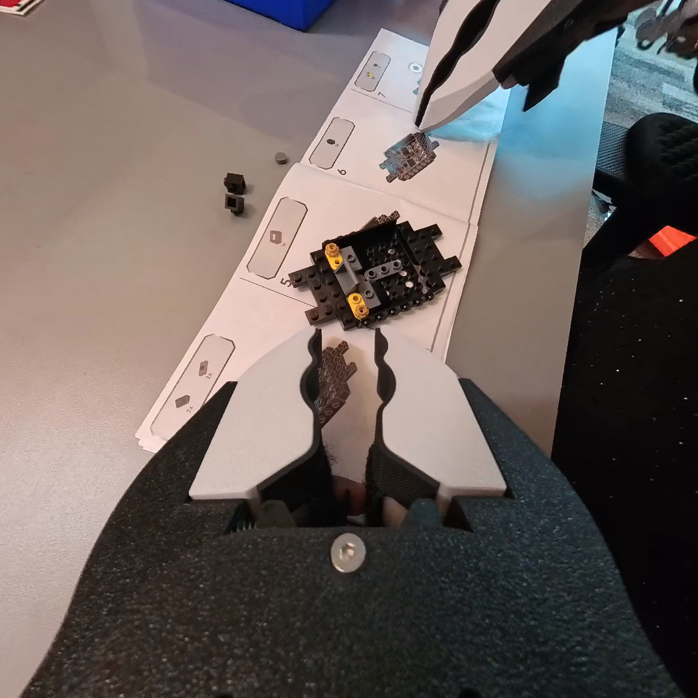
Prompt: Checking: how far is the point at <207, 107> from my camera right now?
A. 9.8 cm
B. 21.2 cm
C. 46.2 cm
Response: B

Prompt: Checking: how far is the point at <182, 325> from my camera right now?
A. 47.8 cm
B. 27.2 cm
C. 15.4 cm
D. 8.8 cm
Response: C

Prompt: Checking: how far is the point at <604, 428> from my camera right now?
A. 15.6 cm
B. 7.8 cm
Response: A

Prompt: Checking: how far is the point at <650, 441> from my camera right now?
A. 41.8 cm
B. 24.6 cm
C. 14.5 cm
Response: C

Prompt: Checking: how far is the point at <616, 433> from my camera right now?
A. 9.2 cm
B. 15.3 cm
Response: B

Prompt: Checking: how far is the point at <532, 619> from my camera right now?
A. 10.9 cm
B. 17.6 cm
C. 4.2 cm
D. 6.8 cm
Response: C

